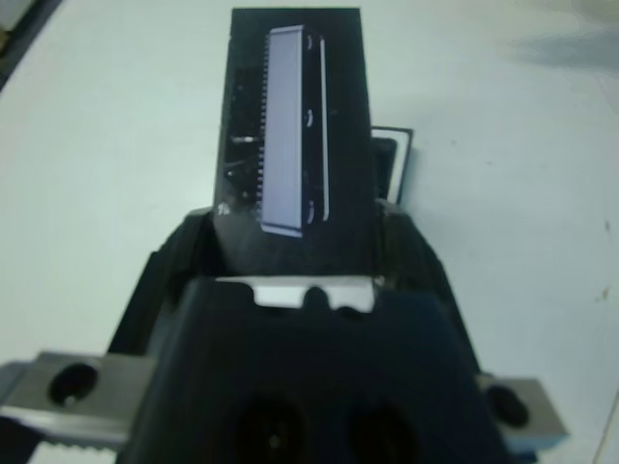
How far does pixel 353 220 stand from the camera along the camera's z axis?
0.096 m

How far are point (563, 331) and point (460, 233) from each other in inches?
3.41

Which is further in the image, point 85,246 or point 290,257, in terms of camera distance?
point 85,246

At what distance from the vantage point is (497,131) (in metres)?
0.230

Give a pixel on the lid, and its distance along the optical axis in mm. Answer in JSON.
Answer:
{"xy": [295, 135], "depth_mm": 104}

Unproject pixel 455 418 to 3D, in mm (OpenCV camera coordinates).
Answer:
(23, 27, 41)

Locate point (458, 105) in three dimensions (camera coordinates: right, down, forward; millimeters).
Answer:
(141, -110, 244)

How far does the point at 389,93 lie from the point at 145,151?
257 mm

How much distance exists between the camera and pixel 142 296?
7.2 centimetres

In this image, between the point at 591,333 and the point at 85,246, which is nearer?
the point at 591,333

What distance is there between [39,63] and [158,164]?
31.2cm

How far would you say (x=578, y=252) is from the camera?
0.190 metres

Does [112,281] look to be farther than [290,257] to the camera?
Yes

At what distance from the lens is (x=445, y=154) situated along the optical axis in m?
0.235

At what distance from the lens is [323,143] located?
10.3 centimetres

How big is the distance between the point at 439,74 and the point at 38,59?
1.804 ft

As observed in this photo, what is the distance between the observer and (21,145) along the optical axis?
1.176ft

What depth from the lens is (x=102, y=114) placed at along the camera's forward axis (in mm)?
341
